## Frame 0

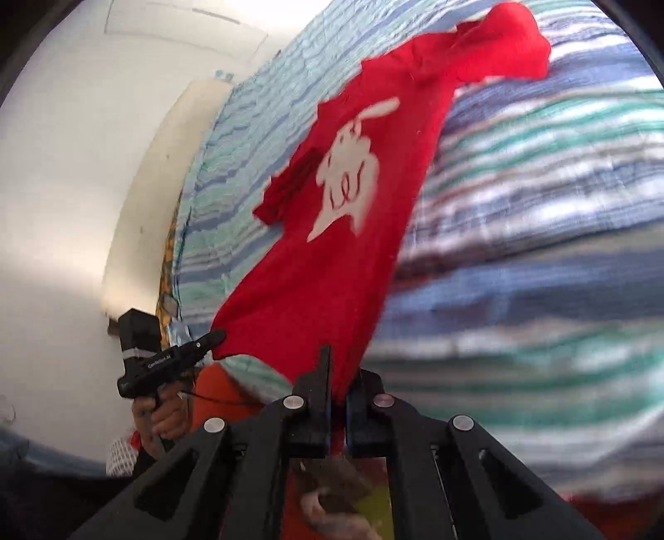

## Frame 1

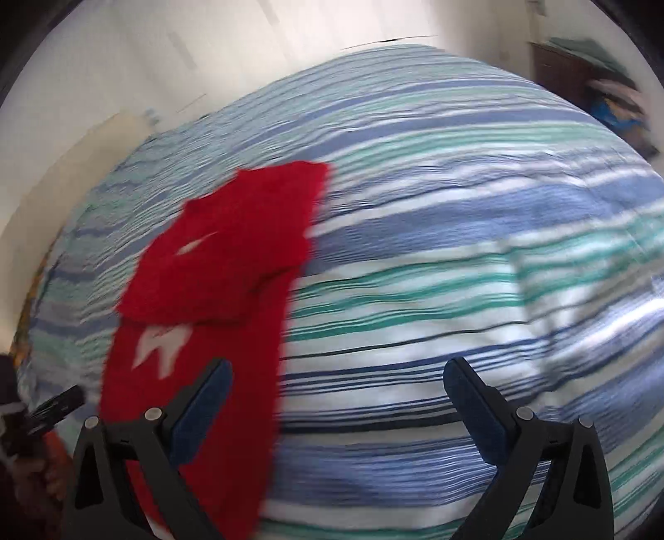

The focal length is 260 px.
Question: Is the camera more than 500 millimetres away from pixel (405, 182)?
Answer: No.

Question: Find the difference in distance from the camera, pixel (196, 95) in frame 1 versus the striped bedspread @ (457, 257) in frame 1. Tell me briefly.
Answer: by 1380 millimetres

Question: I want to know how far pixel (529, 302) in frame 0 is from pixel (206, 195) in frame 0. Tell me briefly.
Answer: 1087 millimetres or so.

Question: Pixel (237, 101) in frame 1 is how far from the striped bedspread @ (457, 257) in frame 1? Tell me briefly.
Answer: Around 1490 millimetres.

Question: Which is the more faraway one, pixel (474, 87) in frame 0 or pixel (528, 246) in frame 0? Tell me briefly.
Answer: Probably pixel (474, 87) in frame 0.

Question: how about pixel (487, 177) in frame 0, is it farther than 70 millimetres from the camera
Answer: Yes.

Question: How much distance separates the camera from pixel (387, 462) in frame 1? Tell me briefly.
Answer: Maybe 113 millimetres.

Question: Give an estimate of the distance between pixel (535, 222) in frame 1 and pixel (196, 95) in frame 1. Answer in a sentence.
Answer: The distance is about 2537 millimetres.

